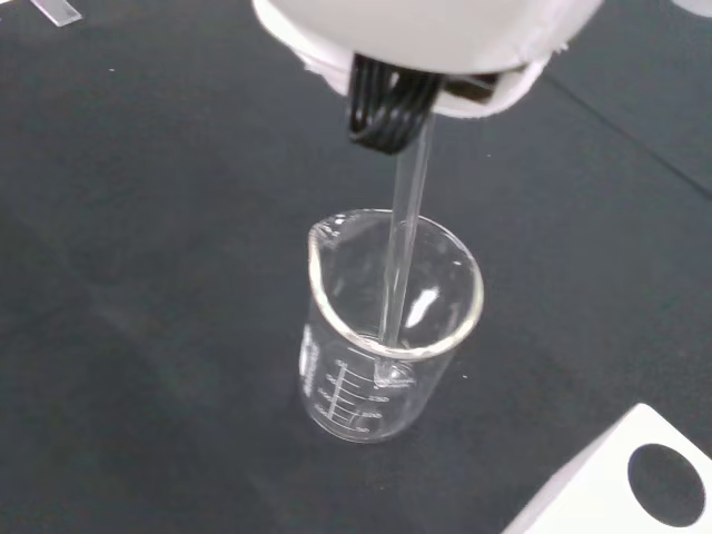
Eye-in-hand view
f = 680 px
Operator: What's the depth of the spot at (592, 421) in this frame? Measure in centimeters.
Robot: 34.8 centimeters.
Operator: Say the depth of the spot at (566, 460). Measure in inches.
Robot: 13.2 inches.
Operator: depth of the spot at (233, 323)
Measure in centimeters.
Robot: 35.1 centimeters.
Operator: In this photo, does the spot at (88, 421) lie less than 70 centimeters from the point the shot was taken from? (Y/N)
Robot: Y.
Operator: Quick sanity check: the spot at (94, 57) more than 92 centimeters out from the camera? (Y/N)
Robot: N.
